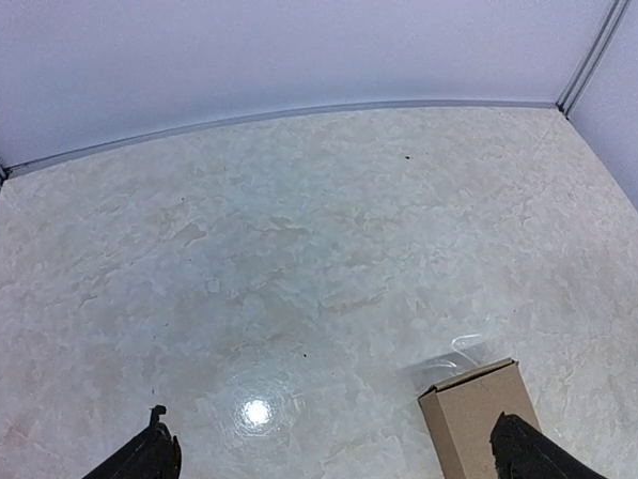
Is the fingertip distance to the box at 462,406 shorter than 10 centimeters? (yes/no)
no
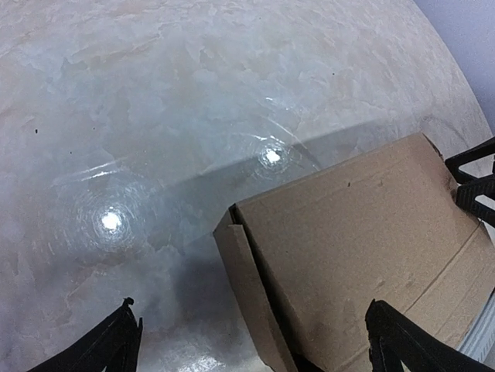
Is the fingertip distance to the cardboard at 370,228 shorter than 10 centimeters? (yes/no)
yes
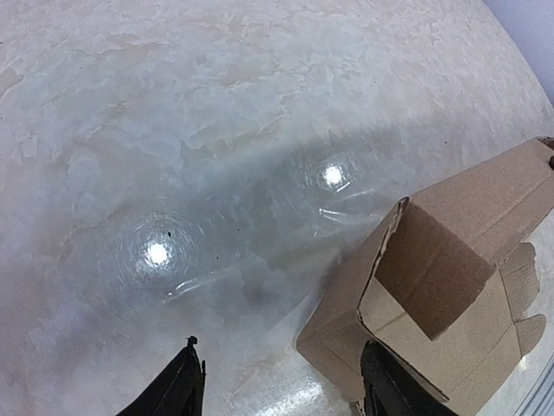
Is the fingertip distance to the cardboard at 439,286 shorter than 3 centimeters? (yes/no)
no
